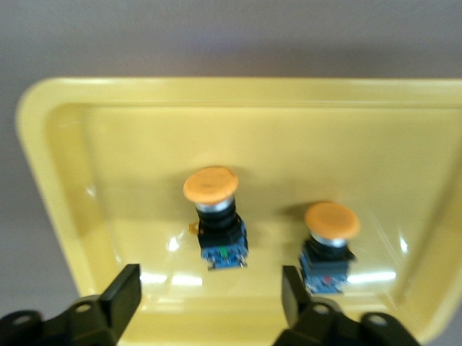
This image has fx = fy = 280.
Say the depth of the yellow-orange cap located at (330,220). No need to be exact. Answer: 21 cm, roughly.
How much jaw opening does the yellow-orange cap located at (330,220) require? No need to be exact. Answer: roughly 4 cm
